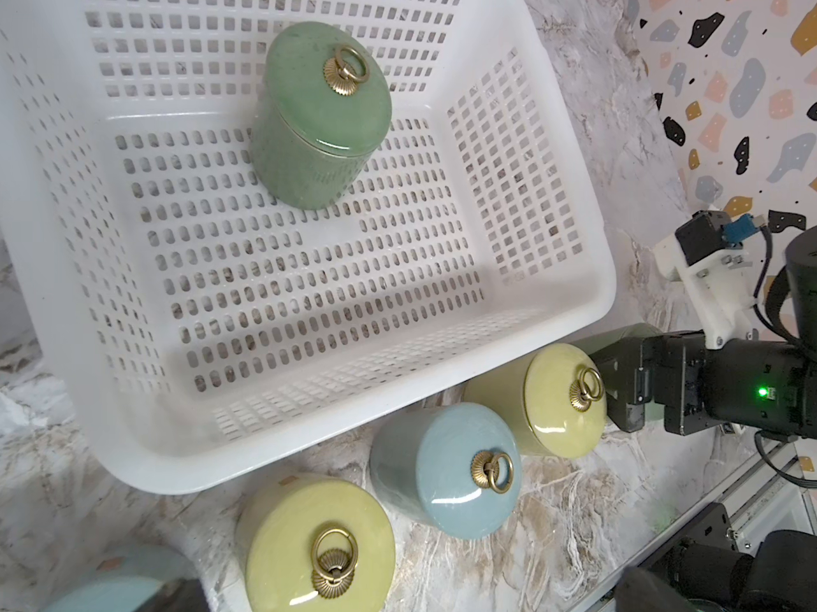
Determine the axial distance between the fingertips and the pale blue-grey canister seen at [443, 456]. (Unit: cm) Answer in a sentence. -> The remaining forward travel before the fingers are even with the pale blue-grey canister seen at [443, 456] is 14.2 cm.
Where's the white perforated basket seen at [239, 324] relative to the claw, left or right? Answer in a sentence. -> Measured against the claw, the white perforated basket seen at [239, 324] lies left.
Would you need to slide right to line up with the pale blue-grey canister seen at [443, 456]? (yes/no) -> Yes.
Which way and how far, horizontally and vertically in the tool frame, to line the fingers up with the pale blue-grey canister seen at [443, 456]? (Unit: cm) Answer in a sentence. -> The sideways and vertical offset from the gripper's axis to the pale blue-grey canister seen at [443, 456] is 1.8 cm right and 8.2 cm down.
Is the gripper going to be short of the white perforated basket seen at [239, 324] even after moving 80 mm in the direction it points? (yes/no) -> Yes.
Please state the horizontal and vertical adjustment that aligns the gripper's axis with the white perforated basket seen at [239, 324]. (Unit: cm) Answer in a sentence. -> To line the gripper up with the white perforated basket seen at [239, 324] in its own frame, it should move 12.0 cm left and 3.0 cm down.
